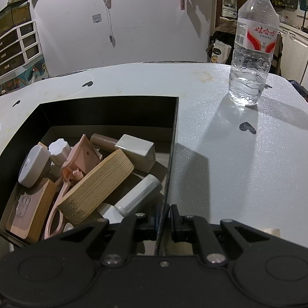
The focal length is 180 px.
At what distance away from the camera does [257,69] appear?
0.221 m

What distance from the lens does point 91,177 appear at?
0.144 metres

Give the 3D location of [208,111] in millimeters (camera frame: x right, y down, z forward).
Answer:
(85, -68, 266)

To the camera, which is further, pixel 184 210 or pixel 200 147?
pixel 200 147

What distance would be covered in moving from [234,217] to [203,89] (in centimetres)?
24.8

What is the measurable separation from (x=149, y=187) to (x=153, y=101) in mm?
92

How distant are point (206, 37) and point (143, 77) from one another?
2.534 feet

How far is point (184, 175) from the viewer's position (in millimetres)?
192

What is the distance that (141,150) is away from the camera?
177mm

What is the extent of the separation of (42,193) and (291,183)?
0.288 m

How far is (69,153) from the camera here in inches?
7.47

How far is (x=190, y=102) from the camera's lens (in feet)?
0.938

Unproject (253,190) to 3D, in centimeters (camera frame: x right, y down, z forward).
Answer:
(11.0, 4.0, 17.0)

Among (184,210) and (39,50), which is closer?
(184,210)

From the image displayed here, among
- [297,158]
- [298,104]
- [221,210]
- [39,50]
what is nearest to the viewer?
[221,210]

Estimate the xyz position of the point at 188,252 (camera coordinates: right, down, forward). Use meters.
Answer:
(0.028, 0.085, 0.133)

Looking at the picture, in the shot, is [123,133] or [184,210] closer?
[184,210]

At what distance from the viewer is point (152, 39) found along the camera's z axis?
2.893 ft

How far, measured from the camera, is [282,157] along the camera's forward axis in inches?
7.71

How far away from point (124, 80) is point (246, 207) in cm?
33.7

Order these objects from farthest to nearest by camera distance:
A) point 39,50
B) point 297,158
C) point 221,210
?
point 39,50 > point 297,158 > point 221,210

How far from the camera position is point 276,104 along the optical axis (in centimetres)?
27.7

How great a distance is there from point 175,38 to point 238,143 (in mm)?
928
